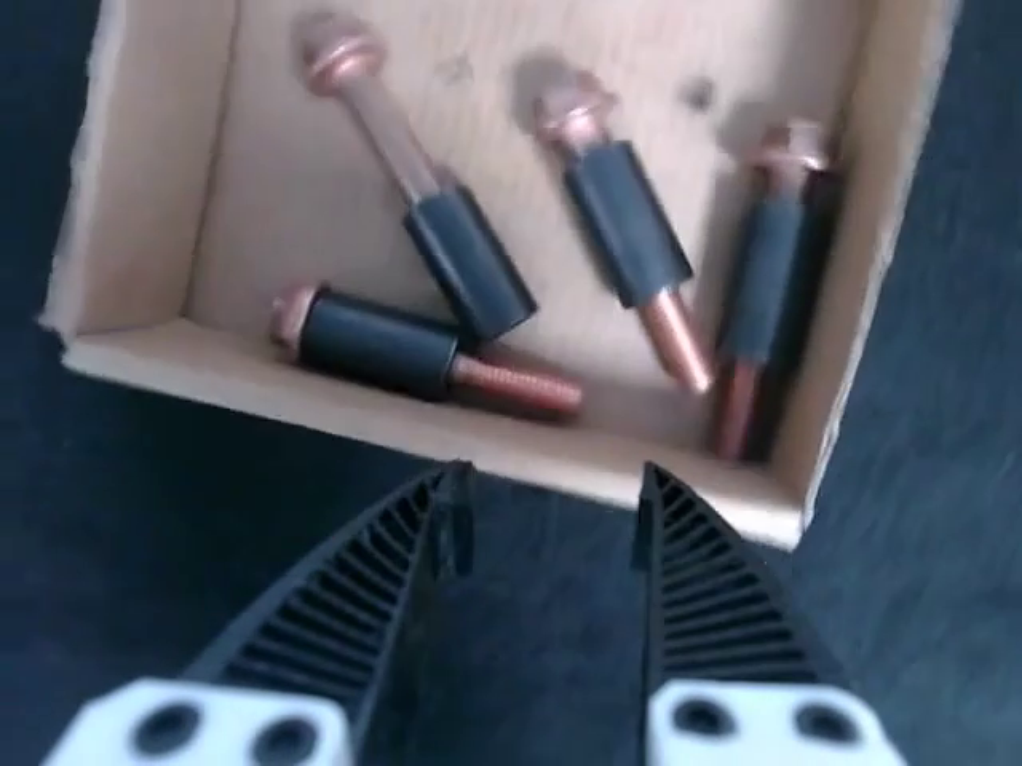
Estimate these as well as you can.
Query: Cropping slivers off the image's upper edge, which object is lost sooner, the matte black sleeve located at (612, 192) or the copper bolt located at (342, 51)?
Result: the copper bolt
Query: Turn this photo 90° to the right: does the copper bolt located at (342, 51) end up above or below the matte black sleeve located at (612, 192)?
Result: above
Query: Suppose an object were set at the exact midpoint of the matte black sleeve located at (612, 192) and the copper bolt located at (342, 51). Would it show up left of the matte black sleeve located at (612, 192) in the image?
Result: yes
